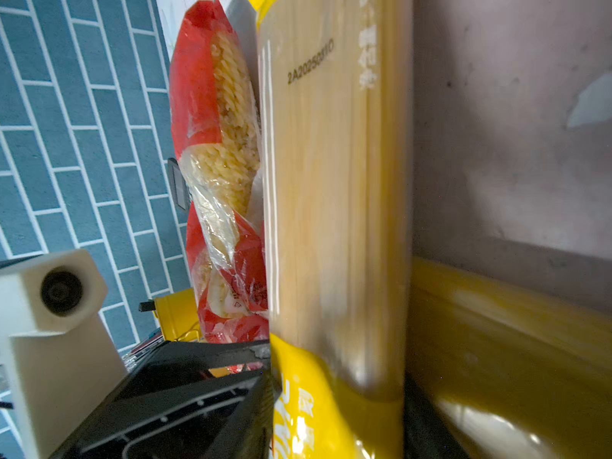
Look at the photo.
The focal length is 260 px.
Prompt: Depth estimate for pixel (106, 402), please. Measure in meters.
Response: 0.12 meters from the camera.

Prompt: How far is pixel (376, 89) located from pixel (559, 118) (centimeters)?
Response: Best guess: 5 centimeters.

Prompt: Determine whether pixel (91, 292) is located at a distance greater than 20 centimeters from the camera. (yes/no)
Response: no

